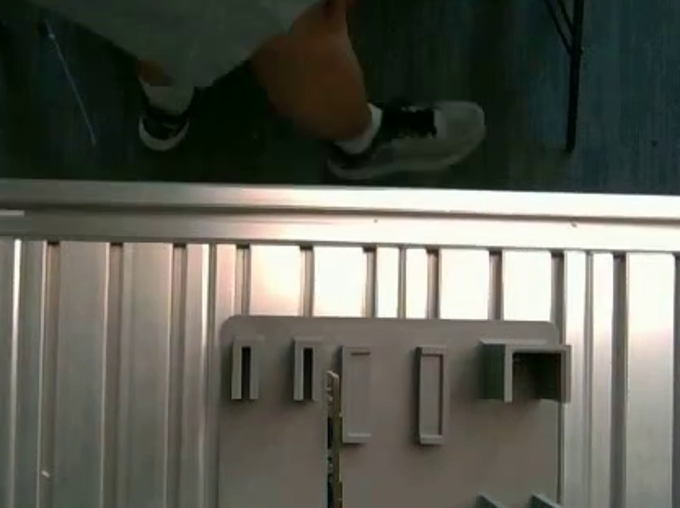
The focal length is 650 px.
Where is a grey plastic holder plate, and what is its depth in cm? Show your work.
Pixel: (436, 443)
Opposite edges: (220, 472), (556, 481)
Size in the image = sqrt((556 - 220)**2 + (481 - 472)**2) = 336 px
Real size ~ 20.6 cm
Distance from the camera = focal length * real size / size in the image = 650 * 20.6 / 336 = 39.9 cm
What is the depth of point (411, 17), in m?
1.215
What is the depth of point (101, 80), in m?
1.207
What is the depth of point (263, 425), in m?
0.394
